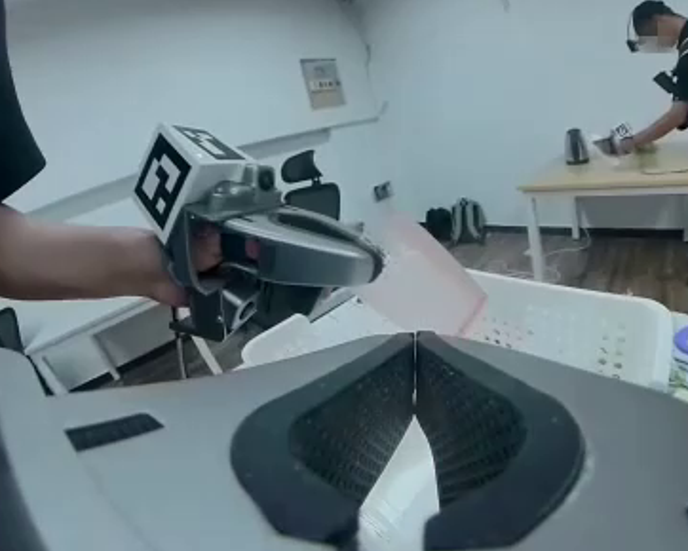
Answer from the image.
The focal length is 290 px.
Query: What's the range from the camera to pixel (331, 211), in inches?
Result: 65.2 inches.
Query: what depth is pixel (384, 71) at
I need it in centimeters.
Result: 267.9 centimeters.
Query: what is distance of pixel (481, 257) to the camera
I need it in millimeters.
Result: 2278 millimeters.
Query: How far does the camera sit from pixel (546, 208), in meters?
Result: 2.006 meters.
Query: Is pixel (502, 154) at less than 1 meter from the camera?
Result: No.
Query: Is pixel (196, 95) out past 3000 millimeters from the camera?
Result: No.
